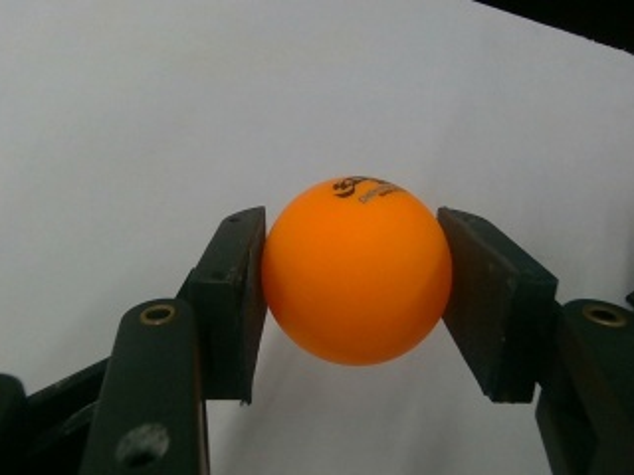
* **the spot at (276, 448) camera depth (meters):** 0.127
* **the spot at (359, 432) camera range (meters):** 0.133
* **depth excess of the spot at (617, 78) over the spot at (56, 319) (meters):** 0.109
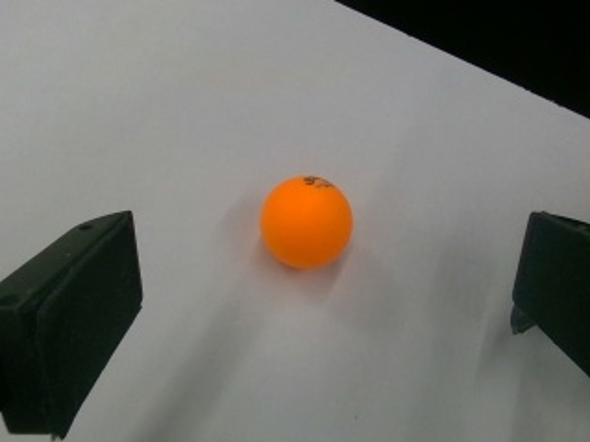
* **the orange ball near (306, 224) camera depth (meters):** 0.161
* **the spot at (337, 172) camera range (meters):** 0.221
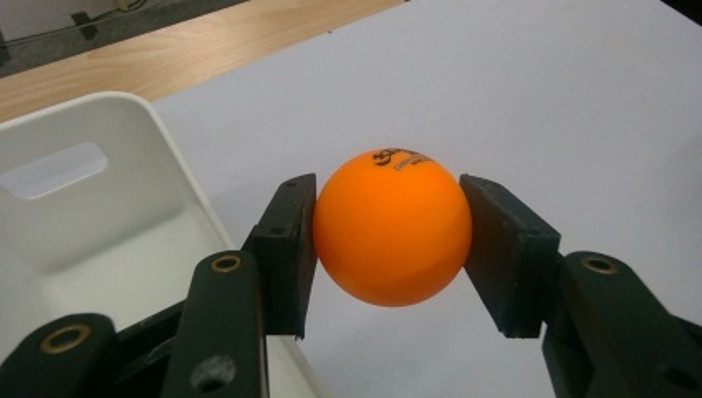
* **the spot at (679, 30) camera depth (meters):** 0.409
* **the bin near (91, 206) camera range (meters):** 0.193
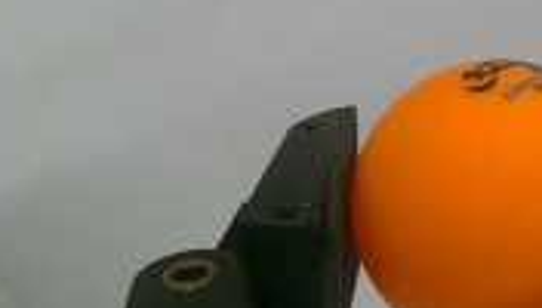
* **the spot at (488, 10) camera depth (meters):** 0.280
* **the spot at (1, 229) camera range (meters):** 0.248
